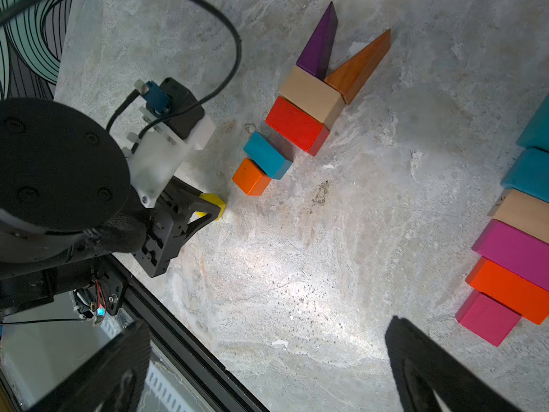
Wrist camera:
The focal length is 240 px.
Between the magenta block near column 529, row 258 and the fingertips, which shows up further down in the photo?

The fingertips

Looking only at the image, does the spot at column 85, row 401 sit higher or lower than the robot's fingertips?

Lower

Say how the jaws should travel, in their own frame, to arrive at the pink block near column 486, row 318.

Right by 179 mm, down by 71 mm, forward by 79 mm

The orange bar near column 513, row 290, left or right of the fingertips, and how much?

Right by 194 mm

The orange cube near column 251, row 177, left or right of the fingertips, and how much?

Left by 17 mm

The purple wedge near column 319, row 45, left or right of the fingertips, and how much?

Right by 52 mm

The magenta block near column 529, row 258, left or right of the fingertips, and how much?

Right by 201 mm

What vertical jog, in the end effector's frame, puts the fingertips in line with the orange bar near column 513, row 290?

Down by 47 mm

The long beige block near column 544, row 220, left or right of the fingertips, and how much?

Right by 207 mm

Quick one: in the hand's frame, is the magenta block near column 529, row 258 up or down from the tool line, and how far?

Down by 23 mm

